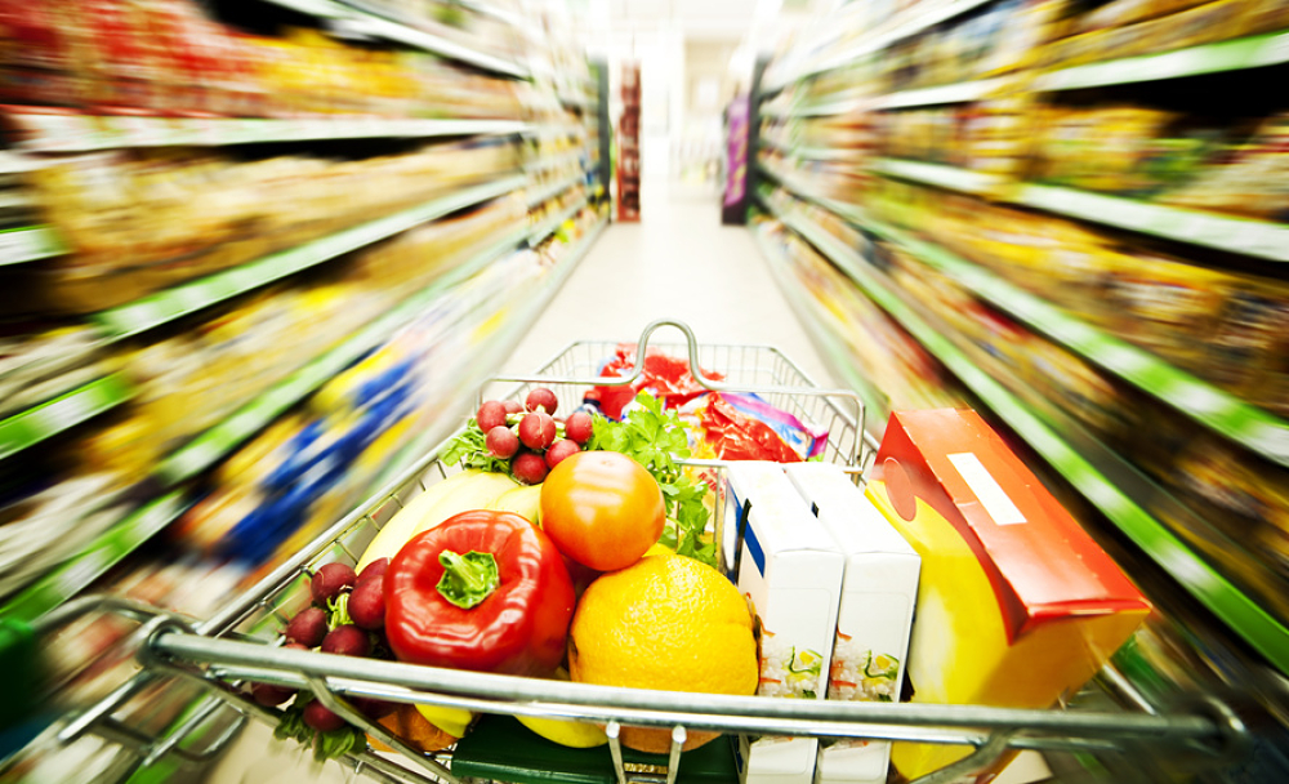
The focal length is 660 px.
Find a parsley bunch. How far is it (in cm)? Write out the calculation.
Location: (659, 460)
Edges: (629, 411), (713, 565)
Apparent size = √((713 - 629)² + (565 - 411)²) = 175 px
Physical size ≈ 11.0 cm
Distance = focal length × physical size / apparent size = 660 × 11.0 / 175 = 41.5 cm
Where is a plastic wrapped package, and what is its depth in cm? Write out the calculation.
Location: (650, 381)
Edges: (587, 392), (719, 374)
Apparent size = √((719 - 587)² + (392 - 374)²) = 133 px
Physical size ≈ 12.6 cm
Distance = focal length × physical size / apparent size = 660 × 12.6 / 133 = 62.5 cm
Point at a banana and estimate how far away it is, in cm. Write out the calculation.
Location: (436, 509)
Edges: (358, 560), (503, 473)
Apparent size = √((503 - 358)² + (560 - 473)²) = 169 px
Physical size ≈ 10.5 cm
Distance = focal length × physical size / apparent size = 660 × 10.5 / 169 = 41.0 cm
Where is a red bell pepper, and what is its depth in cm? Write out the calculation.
Location: (480, 596)
Edges: (386, 592), (574, 601)
Apparent size = √((574 - 386)² + (601 - 592)²) = 188 px
Physical size ≈ 8.4 cm
Distance = focal length × physical size / apparent size = 660 × 8.4 / 188 = 29.5 cm
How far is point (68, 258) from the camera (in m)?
0.384
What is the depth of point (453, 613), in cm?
28.6
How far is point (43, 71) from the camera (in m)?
0.370
